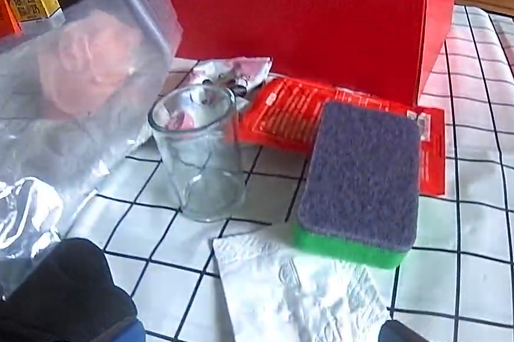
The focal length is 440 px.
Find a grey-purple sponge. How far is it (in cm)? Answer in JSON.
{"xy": [362, 188], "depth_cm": 24.9}
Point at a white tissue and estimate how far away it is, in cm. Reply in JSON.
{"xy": [307, 317], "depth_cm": 23.6}
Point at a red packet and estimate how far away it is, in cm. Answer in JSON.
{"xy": [284, 111], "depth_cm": 32.6}
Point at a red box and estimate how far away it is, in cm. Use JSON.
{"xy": [375, 35], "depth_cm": 32.7}
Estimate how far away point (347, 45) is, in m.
0.348
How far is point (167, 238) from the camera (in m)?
0.284
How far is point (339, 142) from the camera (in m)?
0.267
